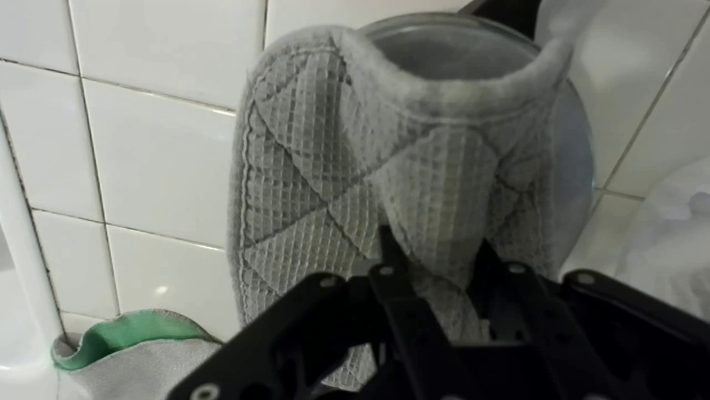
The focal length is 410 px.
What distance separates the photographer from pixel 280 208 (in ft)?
0.538

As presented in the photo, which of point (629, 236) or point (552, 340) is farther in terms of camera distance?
point (629, 236)

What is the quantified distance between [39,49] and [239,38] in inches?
4.88

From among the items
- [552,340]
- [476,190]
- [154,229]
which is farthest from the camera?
[154,229]

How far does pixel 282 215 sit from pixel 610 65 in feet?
0.623

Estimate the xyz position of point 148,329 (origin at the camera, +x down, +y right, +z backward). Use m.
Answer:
(0.111, -0.184, -0.358)

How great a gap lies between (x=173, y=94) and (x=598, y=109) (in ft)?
0.815

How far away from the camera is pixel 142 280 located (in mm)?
335

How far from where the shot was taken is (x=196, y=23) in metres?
0.225

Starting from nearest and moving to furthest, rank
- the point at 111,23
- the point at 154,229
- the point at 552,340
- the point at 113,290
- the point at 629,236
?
the point at 552,340 → the point at 111,23 → the point at 629,236 → the point at 154,229 → the point at 113,290

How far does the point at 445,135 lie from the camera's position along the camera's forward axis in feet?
0.360

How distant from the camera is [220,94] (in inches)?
9.65

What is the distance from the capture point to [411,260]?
0.144 metres

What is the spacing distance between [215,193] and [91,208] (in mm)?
100

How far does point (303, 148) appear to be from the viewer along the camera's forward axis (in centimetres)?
14.8

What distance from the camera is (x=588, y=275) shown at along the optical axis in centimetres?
12.1

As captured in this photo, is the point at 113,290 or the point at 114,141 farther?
the point at 113,290

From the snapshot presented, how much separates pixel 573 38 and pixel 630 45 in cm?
2.9

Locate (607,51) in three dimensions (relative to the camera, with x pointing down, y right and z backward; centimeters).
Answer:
(-7.9, 13.1, -21.3)

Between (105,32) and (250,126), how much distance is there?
152 millimetres

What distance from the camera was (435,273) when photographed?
0.144m

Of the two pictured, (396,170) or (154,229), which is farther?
(154,229)

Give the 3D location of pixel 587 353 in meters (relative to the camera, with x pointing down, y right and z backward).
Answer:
(0.030, 0.046, -0.082)
